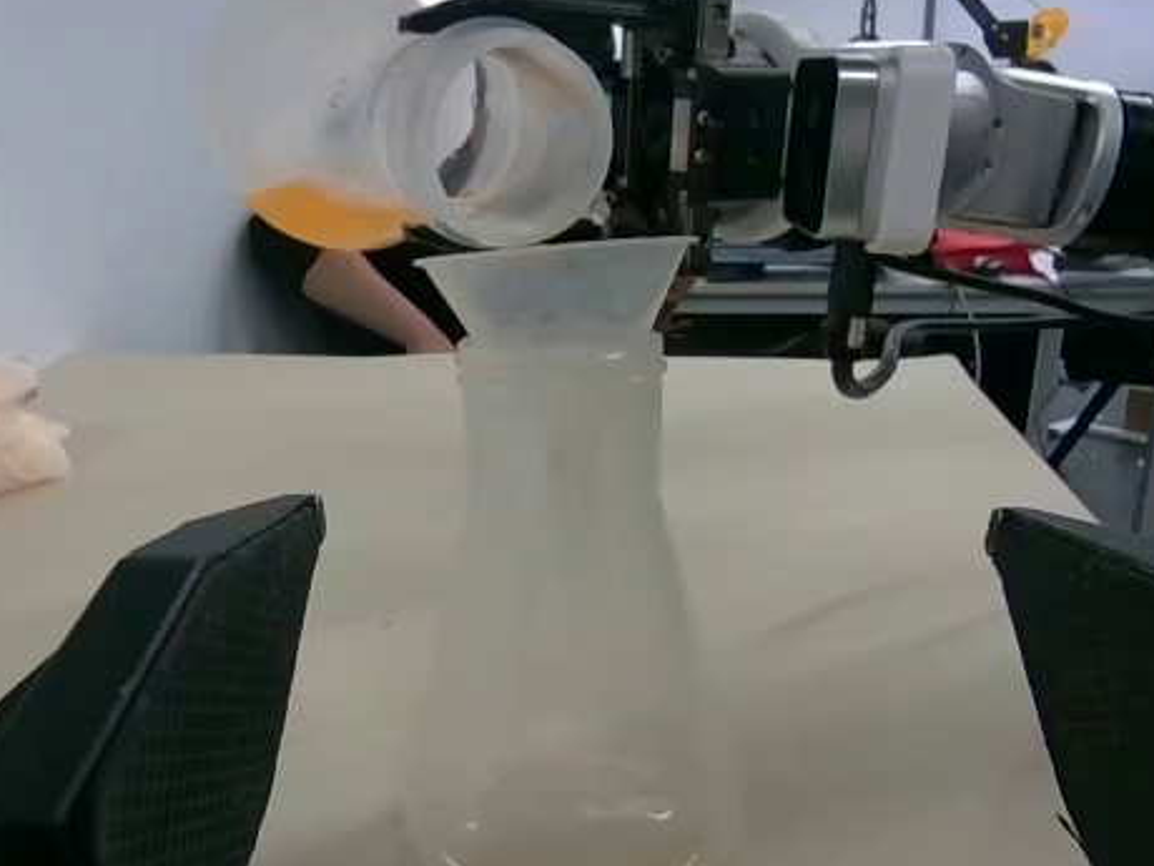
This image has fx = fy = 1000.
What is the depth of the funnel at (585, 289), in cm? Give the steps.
Actual size ≈ 4.4 cm
Endpoints: (446, 303), (668, 282)
Apparent size = √((668 − 446)² + (303 − 282)²) = 223 px
Distance = focal length × actual size ÷ apparent size = 1000 × 4.4 ÷ 223 = 19.7 cm
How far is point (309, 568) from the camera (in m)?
0.10
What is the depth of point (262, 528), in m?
0.09
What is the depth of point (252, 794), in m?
0.08
